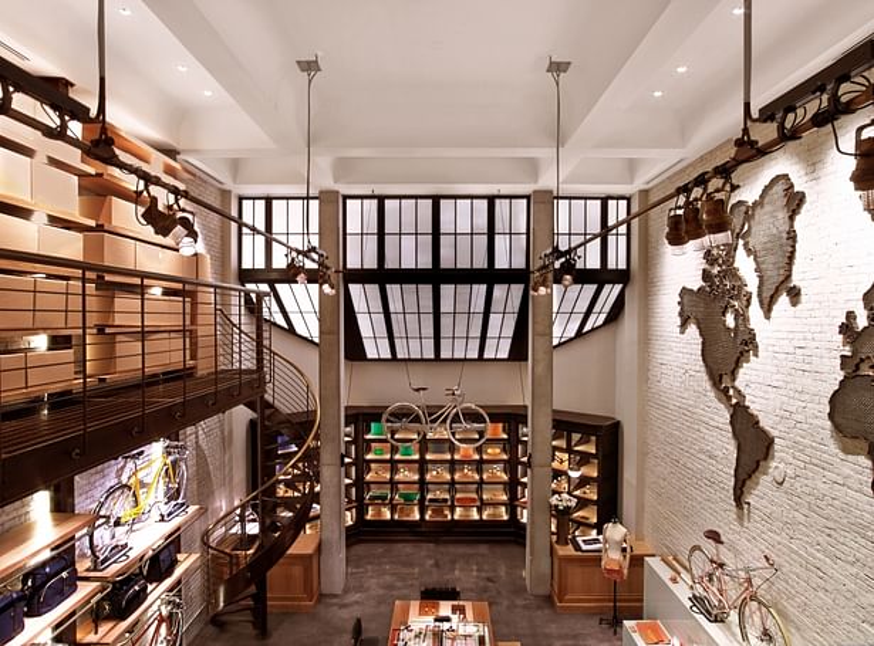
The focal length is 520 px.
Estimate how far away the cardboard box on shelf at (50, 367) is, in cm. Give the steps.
Opposite edges: (26, 367), (74, 367)
Actual size ≈ 35.6 cm
Size in pixels = 74 - 26 = 48 px
Depth = focal length * actual size / size in pixels = 520 * 35.6 / 48 = 385.7 cm
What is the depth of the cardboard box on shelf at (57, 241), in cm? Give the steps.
Opposite edges: (38, 238), (82, 246)
Actual size ≈ 37.8 cm
Size in pixels = sqrt((82 - 38)^2 + (246 - 238)^2) = 45 px
Depth = focal length * actual size / size in pixels = 520 * 37.8 / 45 = 436.8 cm
